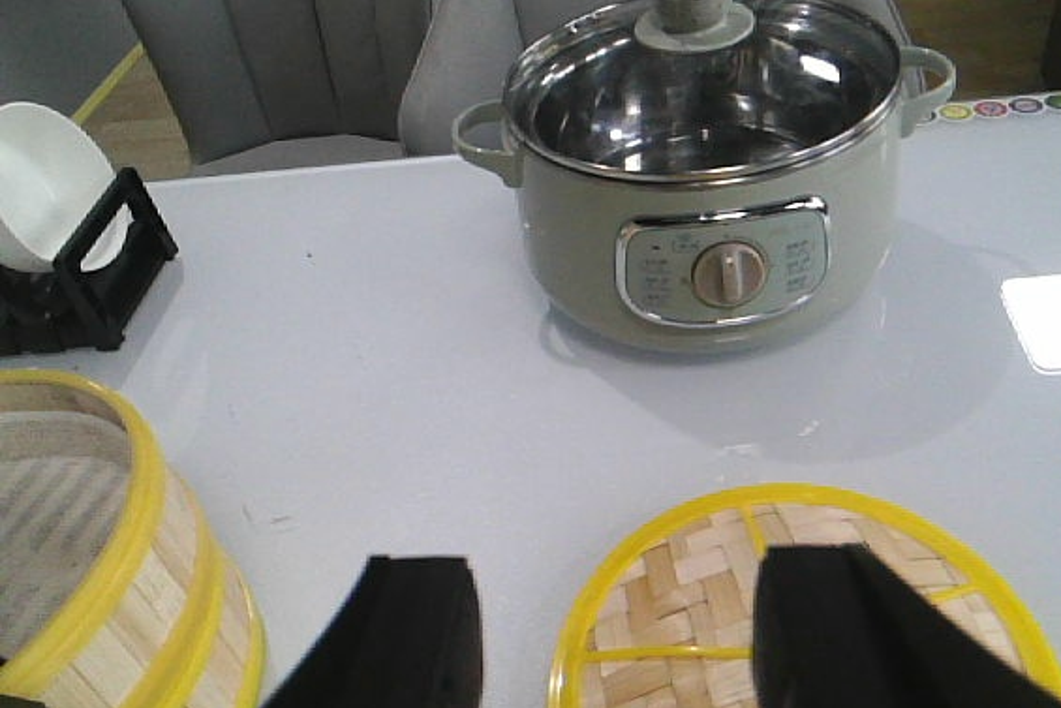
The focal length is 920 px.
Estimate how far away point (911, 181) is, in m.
0.704
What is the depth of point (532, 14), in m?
0.889
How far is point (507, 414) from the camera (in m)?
0.571
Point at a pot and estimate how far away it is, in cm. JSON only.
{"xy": [770, 190], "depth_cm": 48.8}
